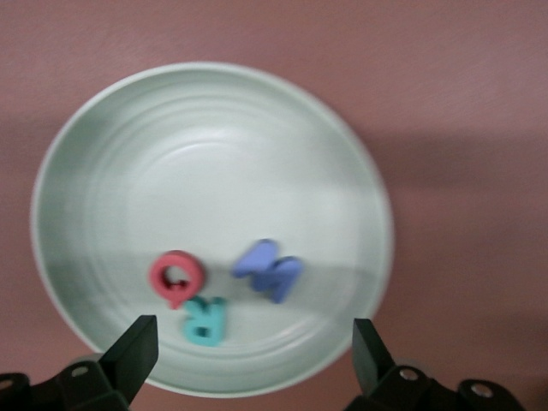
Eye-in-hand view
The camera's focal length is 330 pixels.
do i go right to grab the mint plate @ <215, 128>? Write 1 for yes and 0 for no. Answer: 0
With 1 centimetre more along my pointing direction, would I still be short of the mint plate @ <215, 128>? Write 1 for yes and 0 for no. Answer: 1
